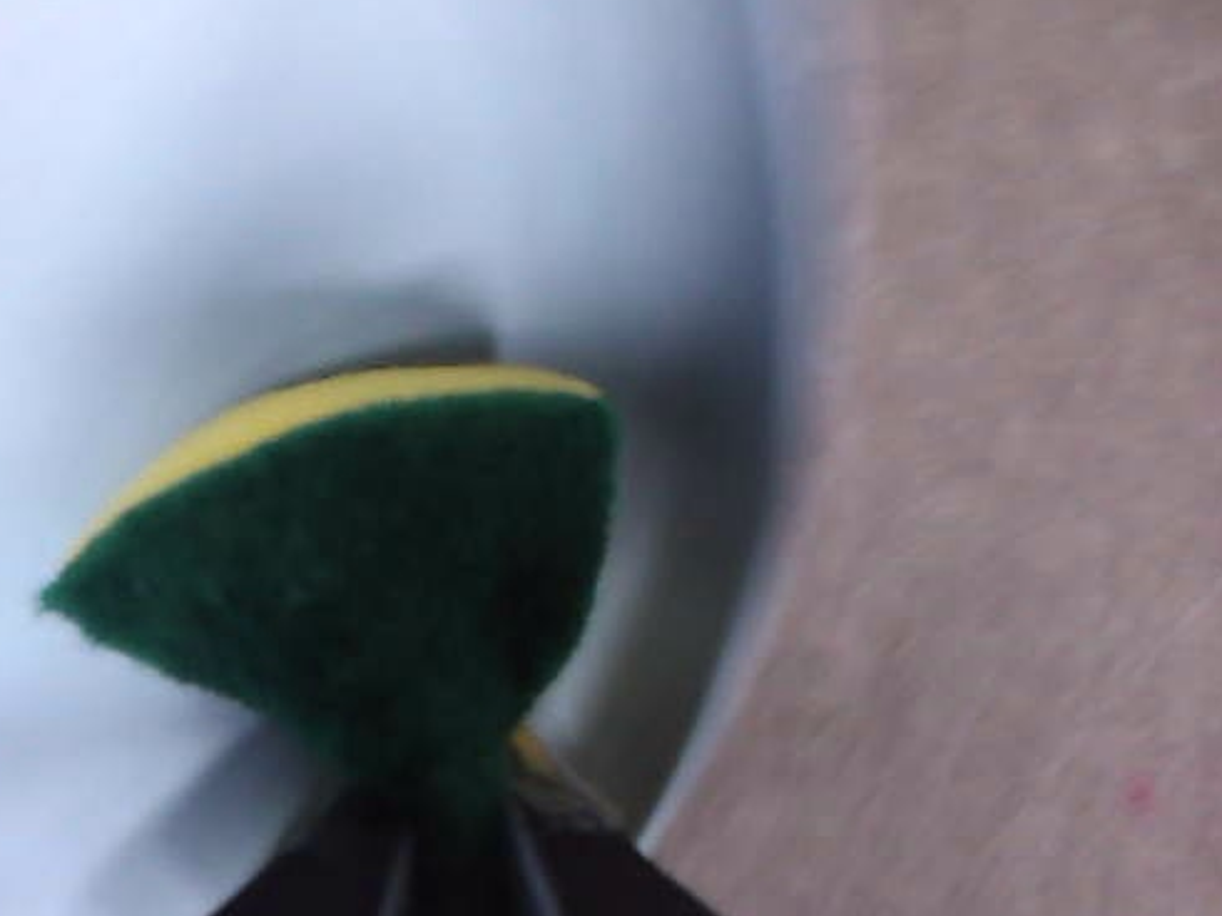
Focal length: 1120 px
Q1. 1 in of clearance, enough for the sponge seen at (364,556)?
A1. No.

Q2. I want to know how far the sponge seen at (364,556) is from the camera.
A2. 0.13 m.

